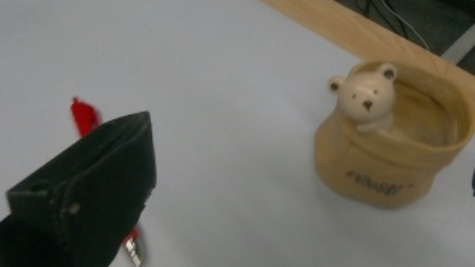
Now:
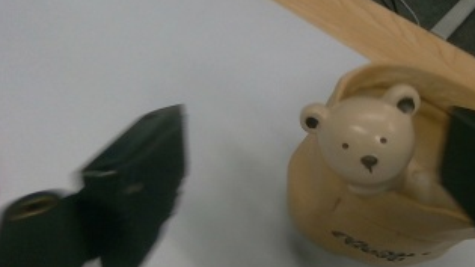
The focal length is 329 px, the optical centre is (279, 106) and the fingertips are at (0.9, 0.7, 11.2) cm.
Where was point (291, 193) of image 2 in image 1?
[317, 156]
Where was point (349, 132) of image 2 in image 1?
[356, 89]
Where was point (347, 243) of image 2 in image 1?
[357, 181]
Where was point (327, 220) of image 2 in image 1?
[343, 163]
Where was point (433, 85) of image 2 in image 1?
[415, 75]
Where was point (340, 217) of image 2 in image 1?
[351, 158]
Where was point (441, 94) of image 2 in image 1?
[421, 81]
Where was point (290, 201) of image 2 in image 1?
[316, 162]
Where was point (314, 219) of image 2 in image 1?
[334, 166]
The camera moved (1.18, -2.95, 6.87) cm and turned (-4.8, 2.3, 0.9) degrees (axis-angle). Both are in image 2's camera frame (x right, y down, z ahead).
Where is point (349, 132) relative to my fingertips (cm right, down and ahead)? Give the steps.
In image 1: (356, 89)
Lens distortion: small
With the camera's turn undone = (356, 89) rotated by (4.8, -2.3, -0.9) degrees = (342, 60)
Disparity in y = 60 - 132 = -72 px
Pixels from centre = 60 - 106 = -46 px
Depth = (focal length × move down - pixels from centre × move ahead) / disparity = (329 × (-2.95) - (-46) × 6.87) / (-72) = (-970.55 - (-316.02)) / (-72) = -654.53 / (-72) = 9.1 cm
Right of the camera = (x - centre x) × depth / focal length = (349 - 279) × 9.1 / 329 = 1.9 cm
Down from the camera = (y - centre y) × depth / focal length = (132 - 106) × 9.1 / 329 = 0.7 cm
From the fingertips = (right, down, depth) - fingertips = (1.9, 0.7, 9.1) - (0.9, 0.7, 11.2) = (1.0, 0.0, -2.1) cm
Between the fingers? yes
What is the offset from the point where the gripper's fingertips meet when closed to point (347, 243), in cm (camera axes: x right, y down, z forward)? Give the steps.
In image 1: (357, 181)
Lens distortion: small
With the camera's turn undone = (357, 181) rotated by (4.8, -2.3, -0.9) degrees = (343, 151)
Disparity in y = 151 - 243 = -92 px
Pixels from centre = 151 - 106 = 45 px
Depth = (focal length × move down - pixels from centre × move ahead) / disparity = (329 × (-2.95) - 45 × 6.87) / (-92) = (-970.55 - 309.15) / (-92) = -1279.7 / (-92) = 13.9 cm
Right of the camera = (x - centre x) × depth / focal length = (347 - 279) × 13.9 / 329 = 2.9 cm
Down from the camera = (y - centre y) × depth / focal length = (243 - 106) × 13.9 / 329 = 5.8 cm
From the fingertips = (right, down, depth) - fingertips = (2.9, 5.8, 13.9) - (0.9, 0.7, 11.2) = (2.0, 5.1, 2.7) cm
Between the fingers? no
